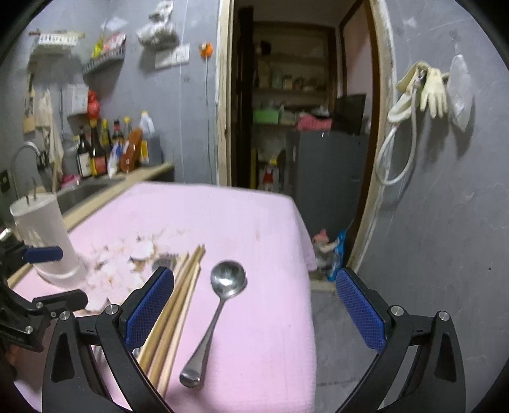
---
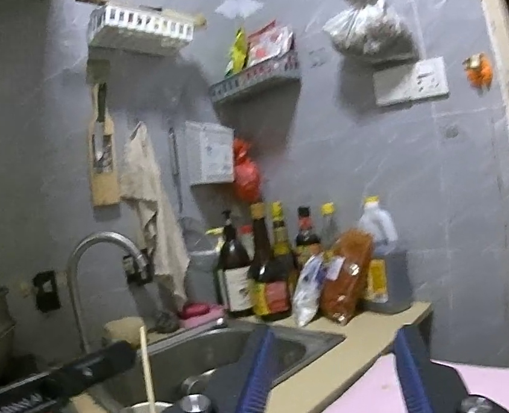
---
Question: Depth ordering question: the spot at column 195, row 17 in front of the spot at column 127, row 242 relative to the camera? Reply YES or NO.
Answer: NO.

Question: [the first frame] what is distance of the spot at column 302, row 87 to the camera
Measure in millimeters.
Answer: 1640

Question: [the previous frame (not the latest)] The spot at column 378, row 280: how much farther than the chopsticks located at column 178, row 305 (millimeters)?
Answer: 626

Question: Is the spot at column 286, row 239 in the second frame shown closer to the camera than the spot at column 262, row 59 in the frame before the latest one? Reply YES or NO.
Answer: YES.

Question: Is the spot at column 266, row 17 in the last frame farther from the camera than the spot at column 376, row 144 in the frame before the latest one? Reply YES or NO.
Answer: YES.

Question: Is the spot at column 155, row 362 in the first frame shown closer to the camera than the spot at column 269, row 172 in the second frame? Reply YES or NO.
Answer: YES.

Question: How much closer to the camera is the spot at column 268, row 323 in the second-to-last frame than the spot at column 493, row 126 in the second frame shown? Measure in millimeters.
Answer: 451

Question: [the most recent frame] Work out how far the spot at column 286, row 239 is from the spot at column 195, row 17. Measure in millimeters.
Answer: 622

